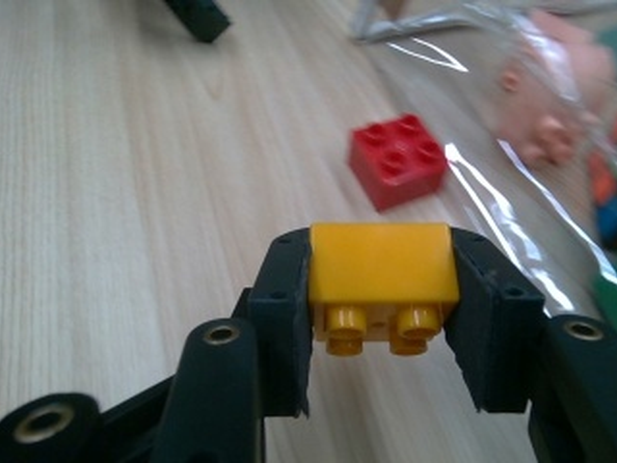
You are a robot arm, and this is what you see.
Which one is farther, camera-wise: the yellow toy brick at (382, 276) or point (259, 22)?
point (259, 22)
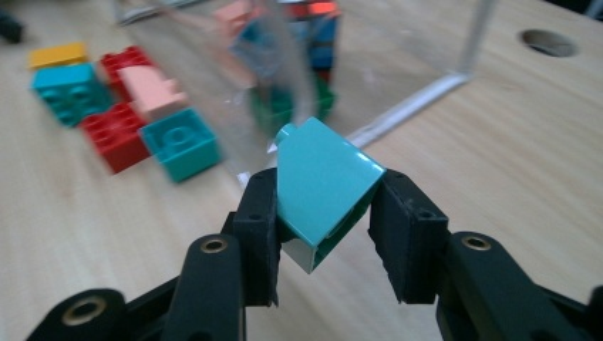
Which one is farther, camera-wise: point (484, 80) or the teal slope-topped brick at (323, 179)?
point (484, 80)
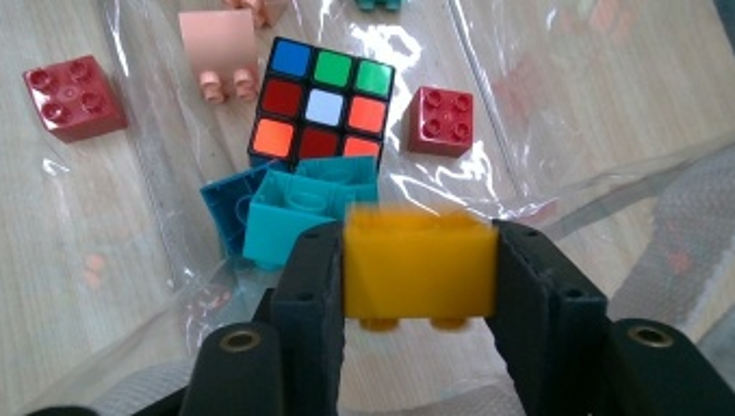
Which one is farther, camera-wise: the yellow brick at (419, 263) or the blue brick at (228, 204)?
blue brick
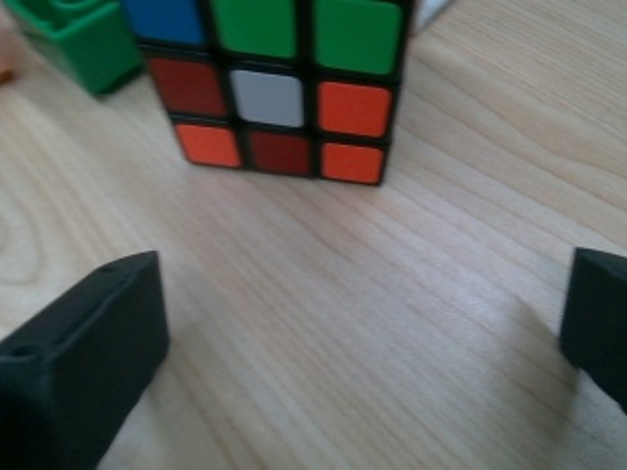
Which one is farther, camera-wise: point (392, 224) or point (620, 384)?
point (392, 224)
